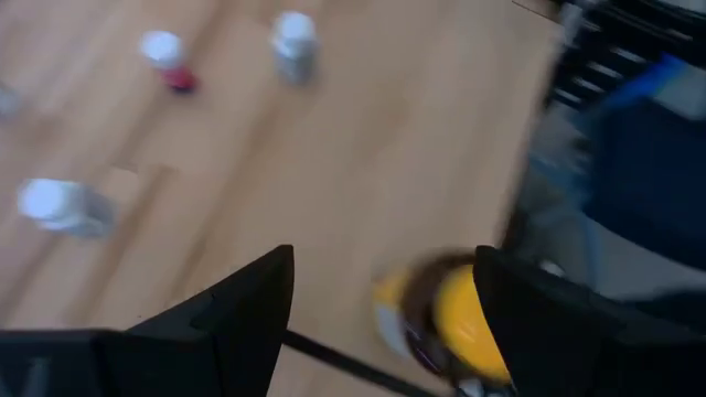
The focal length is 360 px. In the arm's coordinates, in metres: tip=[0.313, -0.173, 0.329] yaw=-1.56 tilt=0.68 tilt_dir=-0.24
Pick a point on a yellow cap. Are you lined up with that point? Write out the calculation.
Yellow cap: pixel (461, 324)
Going straight down, the gripper lands at: (323, 296)
Gap right in the image ~ 0.051 m
Gap up in the image ~ -0.020 m
Image right, in the arm's axes = (cos(yaw), sin(yaw)) = (cos(-1.56), sin(-1.56)) = (0.011, -1.000)
Image up, in the arm's axes = (-sin(yaw), cos(yaw)) = (1.000, 0.011)
Move = gap right * image right + gap up * image up = 0.051 * (0.011, -1.000) + (-0.020) * (1.000, 0.011) = (-0.019, -0.051) m
Goal = tip + move = (0.313, -0.173) + (-0.019, -0.051) = (0.294, -0.224) m
Length of the move = sqrt((-0.019)**2 + (-0.051)**2) = 0.054 m
Lined up (within 0.02 m)? 0.054 >= 0.02, so no
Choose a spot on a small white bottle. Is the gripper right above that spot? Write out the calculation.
Small white bottle: pixel (70, 210)
Going straight down, the gripper lands at: (323, 296)
Gap right in the image ~ -0.243 m
Gap up in the image ~ 0.084 m
Image right, in the arm's axes = (cos(yaw), sin(yaw)) = (cos(-1.56), sin(-1.56)) = (0.011, -1.000)
Image up, in the arm's axes = (-sin(yaw), cos(yaw)) = (1.000, 0.011)
Move = gap right * image right + gap up * image up = -0.243 * (0.011, -1.000) + 0.084 * (1.000, 0.011) = (0.081, 0.244) m
Goal = tip + move = (0.313, -0.173) + (0.081, 0.244) = (0.394, 0.071) m
Length of the move = sqrt(0.081**2 + 0.244**2) = 0.257 m
Lined up (within 0.02 m)? 0.257 >= 0.02, so no
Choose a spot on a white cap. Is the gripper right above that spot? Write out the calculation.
White cap: pixel (162, 47)
Going straight down, the gripper lands at: (323, 296)
Gap right in the image ~ -0.181 m
Gap up in the image ~ 0.272 m
Image right, in the arm's axes = (cos(yaw), sin(yaw)) = (cos(-1.56), sin(-1.56)) = (0.011, -1.000)
Image up, in the arm's axes = (-sin(yaw), cos(yaw)) = (1.000, 0.011)
Move = gap right * image right + gap up * image up = -0.181 * (0.011, -1.000) + 0.272 * (1.000, 0.011) = (0.270, 0.184) m
Goal = tip + move = (0.313, -0.173) + (0.270, 0.184) = (0.583, 0.011) m
Length of the move = sqrt(0.270**2 + 0.184**2) = 0.327 m
Lined up (within 0.02 m)? 0.327 >= 0.02, so no
